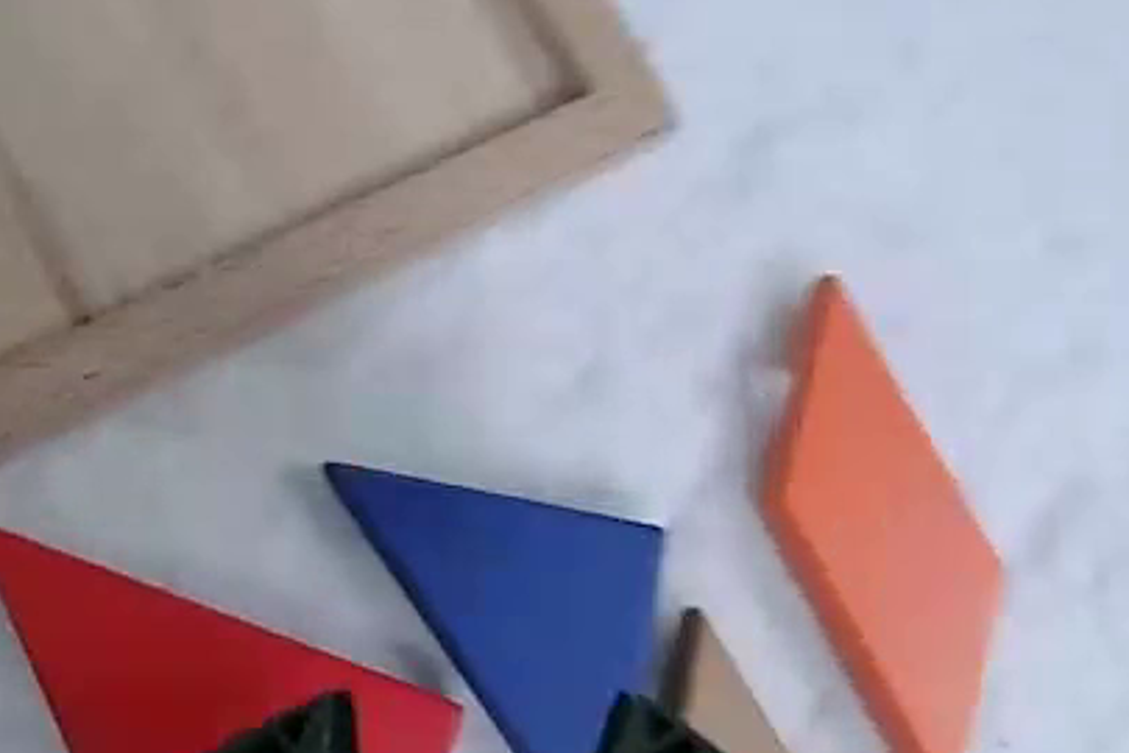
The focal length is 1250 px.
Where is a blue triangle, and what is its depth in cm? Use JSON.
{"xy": [522, 589], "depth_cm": 17.0}
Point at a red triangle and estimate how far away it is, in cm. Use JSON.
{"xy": [204, 698], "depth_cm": 16.1}
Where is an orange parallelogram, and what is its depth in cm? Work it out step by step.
Pixel: (876, 531)
Endpoints: (800, 587), (966, 495)
Size in pixels = sqrt((966 - 800)^2 + (587 - 495)^2) = 190 px
Physical size ≈ 2.8 cm
Depth = focal length * physical size / size in pixels = 1250 * 2.8 / 190 = 18.4 cm
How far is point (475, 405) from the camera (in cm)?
18.0
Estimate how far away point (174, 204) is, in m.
0.176
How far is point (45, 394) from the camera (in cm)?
17.0
